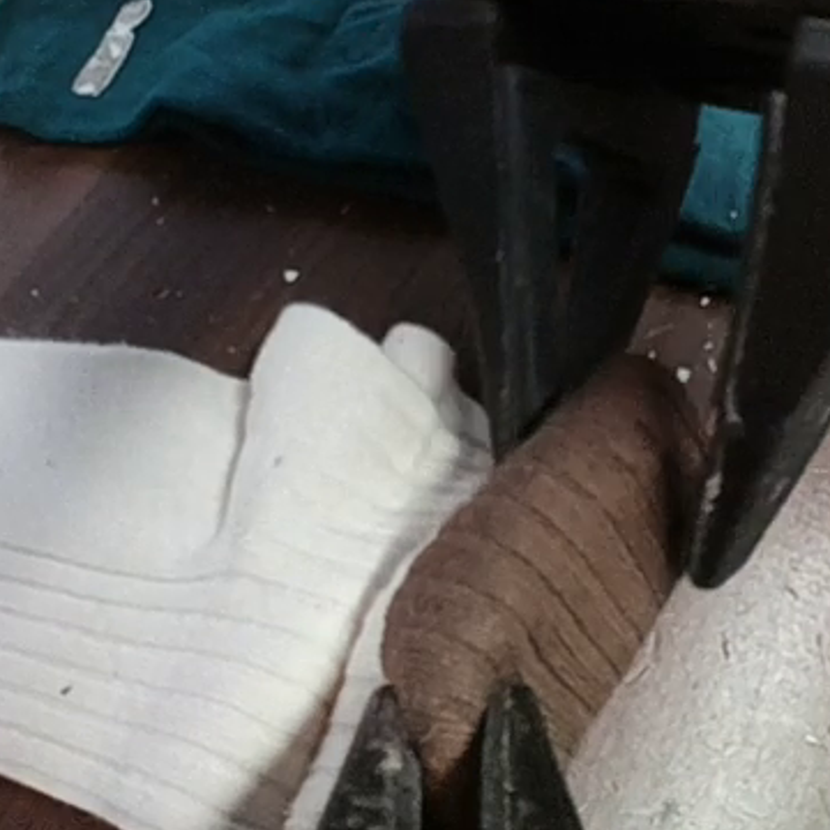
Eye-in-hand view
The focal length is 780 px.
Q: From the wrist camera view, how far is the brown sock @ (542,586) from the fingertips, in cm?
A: 2.2 cm.
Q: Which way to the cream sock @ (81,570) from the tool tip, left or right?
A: Left.
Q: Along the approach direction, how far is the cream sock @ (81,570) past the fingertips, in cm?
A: 2.4 cm.
